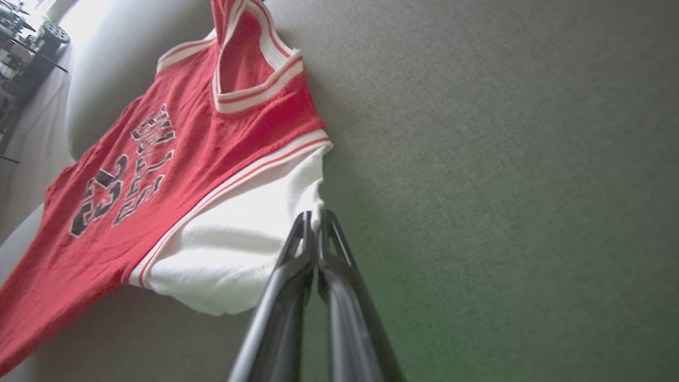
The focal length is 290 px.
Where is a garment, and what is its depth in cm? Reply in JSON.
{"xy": [223, 122], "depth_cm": 25.5}
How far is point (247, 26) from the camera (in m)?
0.299
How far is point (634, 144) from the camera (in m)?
0.139
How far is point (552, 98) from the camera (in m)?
0.164
